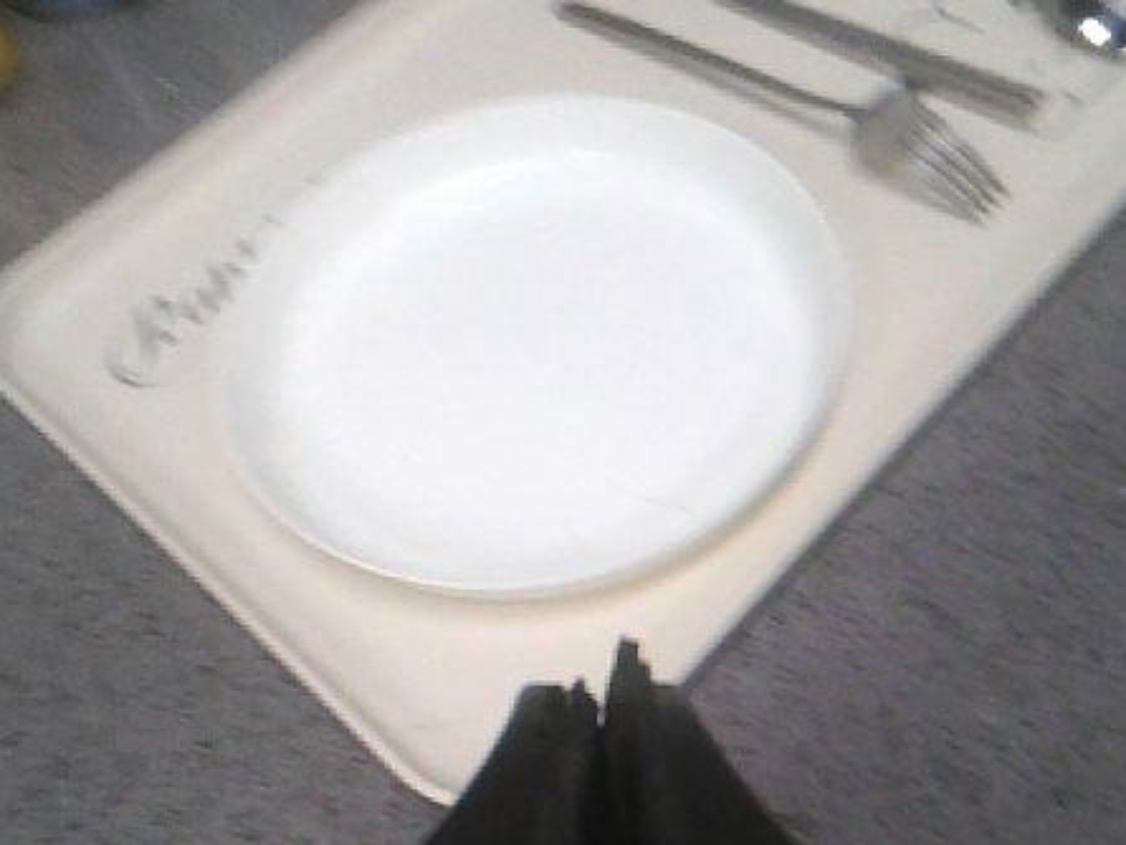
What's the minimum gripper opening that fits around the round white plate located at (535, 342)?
Best guess: 18.0 cm.
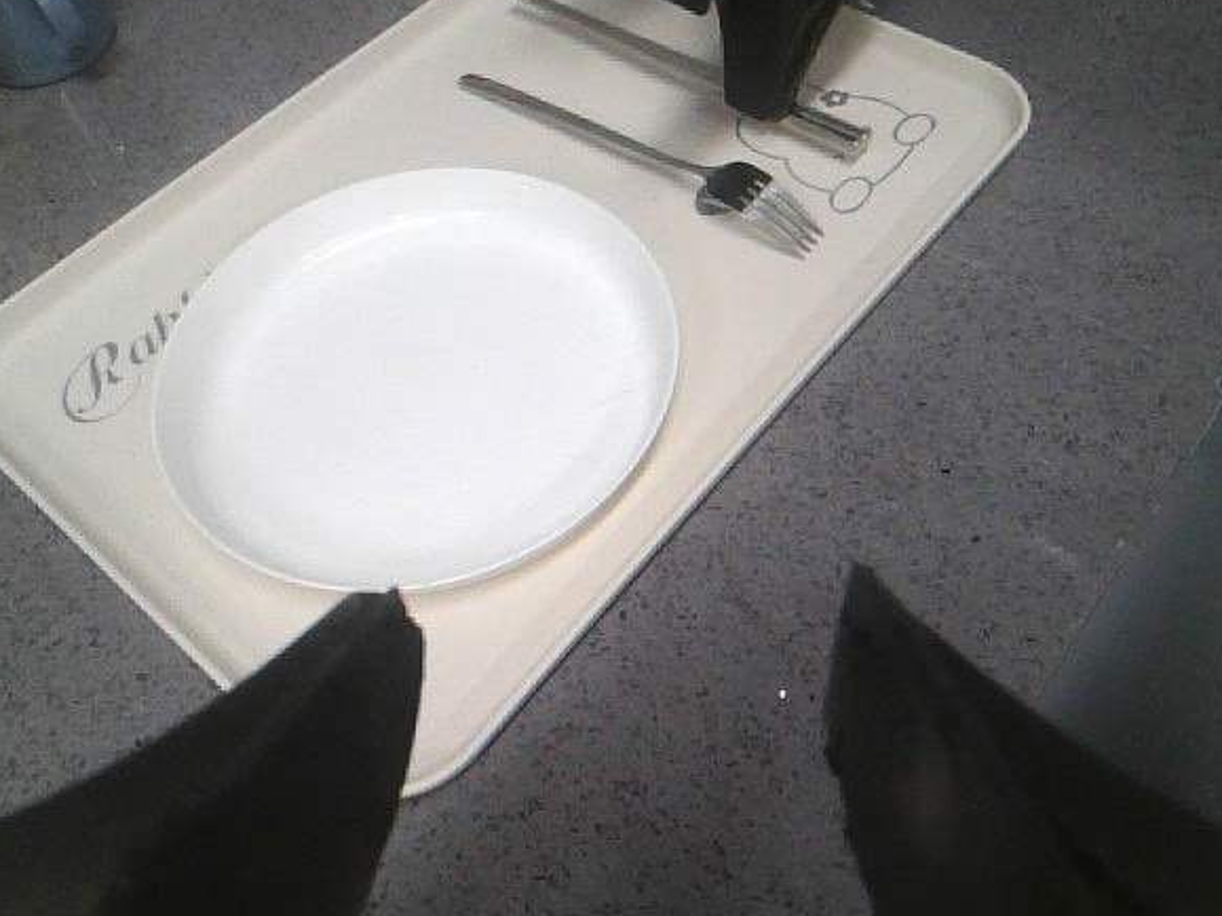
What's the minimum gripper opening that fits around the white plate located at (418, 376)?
Best guess: 18.2 cm.
